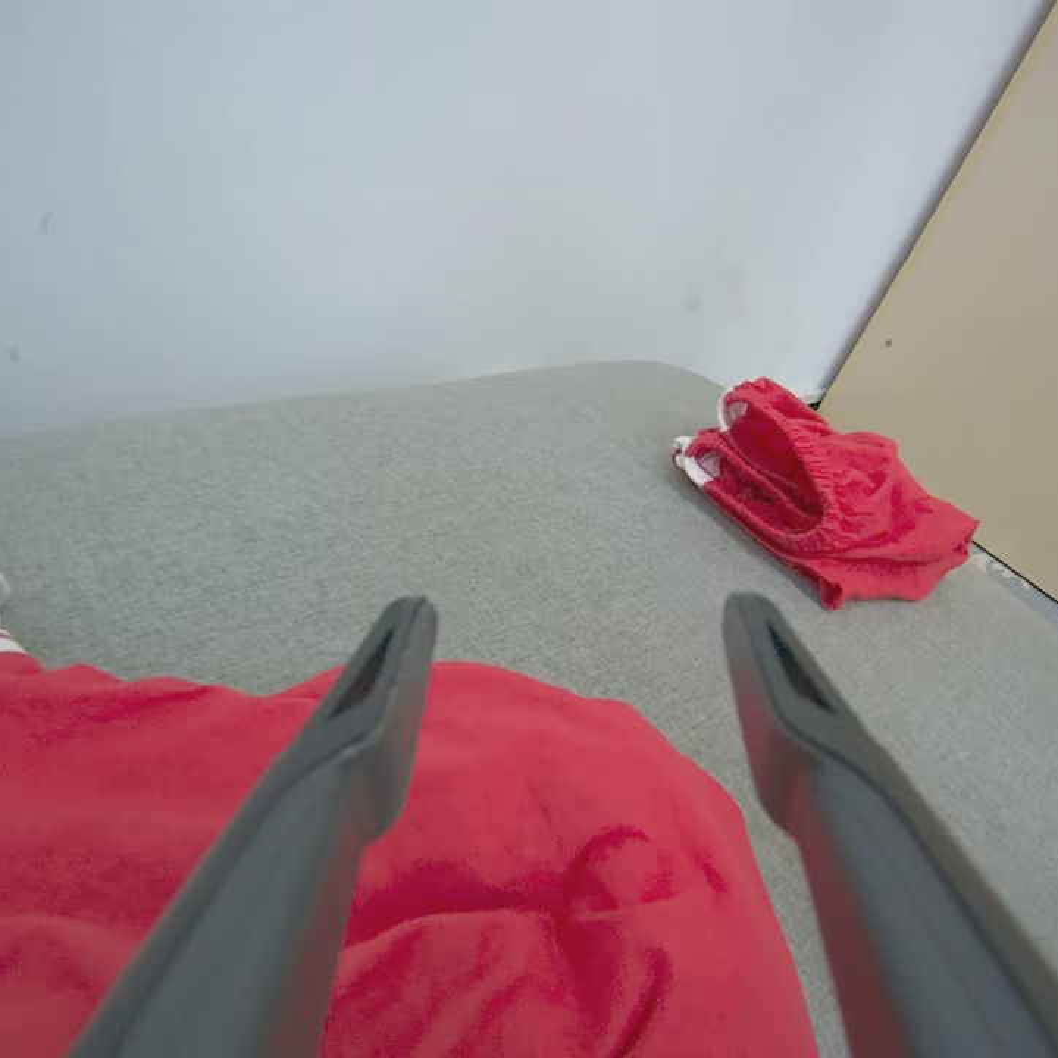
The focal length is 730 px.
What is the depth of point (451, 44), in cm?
54.4
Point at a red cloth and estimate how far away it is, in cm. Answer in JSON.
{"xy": [814, 487], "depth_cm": 35.9}
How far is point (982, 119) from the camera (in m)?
1.16
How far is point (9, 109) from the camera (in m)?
0.40
